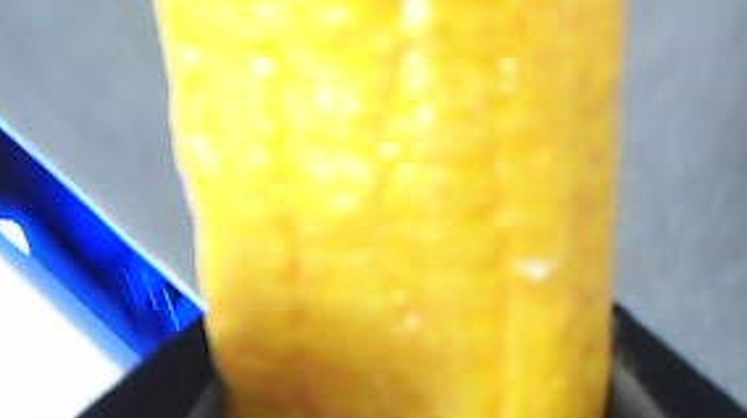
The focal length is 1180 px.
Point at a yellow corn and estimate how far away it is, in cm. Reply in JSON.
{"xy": [398, 130], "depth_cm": 9.2}
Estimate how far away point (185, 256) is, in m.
0.35
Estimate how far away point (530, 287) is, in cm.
9.7
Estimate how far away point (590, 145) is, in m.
0.10
